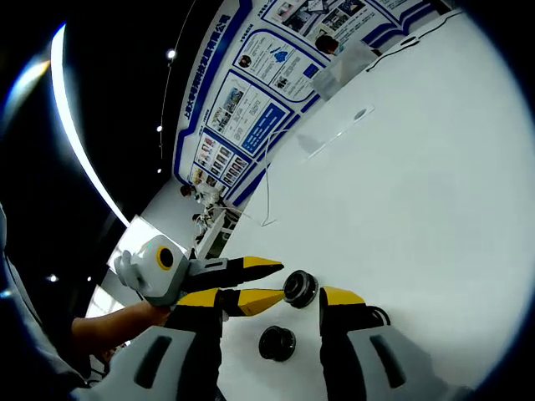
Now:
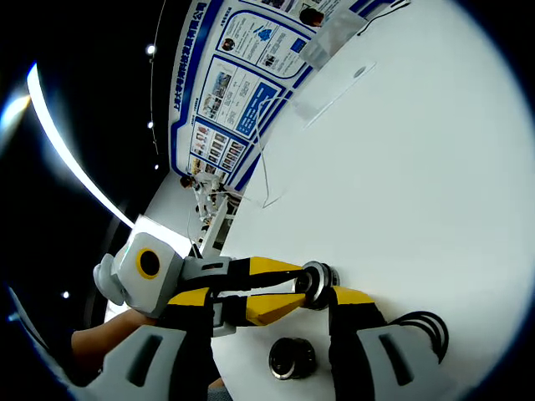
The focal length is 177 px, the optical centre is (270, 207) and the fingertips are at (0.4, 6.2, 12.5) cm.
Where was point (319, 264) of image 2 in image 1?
[305, 273]
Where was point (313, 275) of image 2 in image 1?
[299, 280]
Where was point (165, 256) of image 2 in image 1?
[178, 254]
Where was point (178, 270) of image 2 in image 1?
[186, 267]
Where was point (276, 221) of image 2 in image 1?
[273, 239]
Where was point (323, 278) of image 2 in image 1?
[306, 283]
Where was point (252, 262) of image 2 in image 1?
[245, 260]
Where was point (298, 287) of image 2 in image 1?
[286, 288]
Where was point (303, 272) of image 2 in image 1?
[291, 277]
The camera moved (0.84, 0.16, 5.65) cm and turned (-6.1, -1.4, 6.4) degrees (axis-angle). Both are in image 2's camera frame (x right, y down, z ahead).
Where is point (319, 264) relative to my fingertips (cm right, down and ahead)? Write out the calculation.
Match in image 1: (305, 273)
Lens distortion: small
With the camera's turn undone = (305, 273) rotated by (6.1, 1.4, -6.4) degrees = (314, 248)
Shift in y = 248 - 264 = -16 px
Pixels from centre = 248 - 207 = 41 px
Depth = (focal length · move down - pixels from centre · move ahead) / shift = (177 · 0.16 - 41 · 5.65) / (-16) = (28.32 - 231.65) / (-16) = -203.33 / (-16) = 12.7 cm
Right of the camera ≈ 3.8 cm
Down from the camera ≈ 4.4 cm
From the fingertips = (right, down, depth) - fingertips = (3.8, 4.4, 12.7) - (0.4, 6.2, 12.5) = (3.4, -1.8, 0.2) cm
Would closing now pinch that exact spot? maybe
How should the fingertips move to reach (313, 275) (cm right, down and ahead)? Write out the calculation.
Match in image 1: (299, 280)
Lens distortion: too large to triangulate
Depth ≈ 13.3 cm
Right of the camera ≈ 3.5 cm
Down from the camera ≈ 5.5 cm
From the fingertips = (right, down, depth) - fingertips = (3.5, 5.5, 13.3) - (0.4, 6.2, 12.5) = (3.1, -0.7, 0.8) cm
Would closing now pinch that exact spot? maybe
